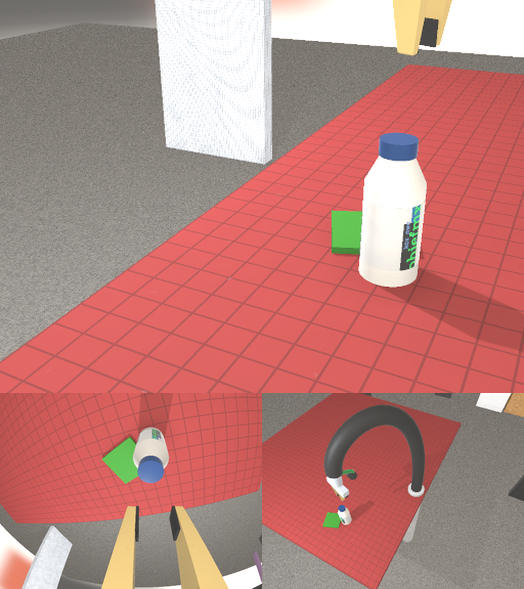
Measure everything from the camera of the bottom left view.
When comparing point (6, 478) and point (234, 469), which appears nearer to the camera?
point (234, 469)

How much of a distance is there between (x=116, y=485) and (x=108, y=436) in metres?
0.119

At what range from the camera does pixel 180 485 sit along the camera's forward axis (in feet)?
0.994

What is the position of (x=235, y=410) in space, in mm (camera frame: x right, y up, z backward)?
(197, 150, -175)

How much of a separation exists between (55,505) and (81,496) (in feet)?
0.412

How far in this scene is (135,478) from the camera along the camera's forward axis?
0.307m

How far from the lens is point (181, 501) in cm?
33.4

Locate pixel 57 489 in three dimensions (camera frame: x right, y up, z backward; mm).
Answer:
(-214, 0, -365)

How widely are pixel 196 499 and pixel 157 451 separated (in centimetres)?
22.3

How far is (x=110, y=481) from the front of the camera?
320 millimetres

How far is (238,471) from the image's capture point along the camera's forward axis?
10.07 inches

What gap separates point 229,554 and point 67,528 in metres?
2.803

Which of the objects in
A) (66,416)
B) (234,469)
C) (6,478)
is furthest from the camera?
(6,478)

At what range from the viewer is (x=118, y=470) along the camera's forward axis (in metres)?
0.292

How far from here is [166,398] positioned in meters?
0.193

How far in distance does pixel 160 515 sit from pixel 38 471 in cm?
120.2

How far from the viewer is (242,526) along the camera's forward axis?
1.384 meters

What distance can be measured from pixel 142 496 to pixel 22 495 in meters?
0.451

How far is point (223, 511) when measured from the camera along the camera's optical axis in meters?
1.231

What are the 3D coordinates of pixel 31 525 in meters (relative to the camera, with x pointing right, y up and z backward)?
(-1.833, -0.664, -2.041)

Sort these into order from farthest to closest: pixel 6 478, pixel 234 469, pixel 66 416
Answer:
pixel 6 478
pixel 234 469
pixel 66 416
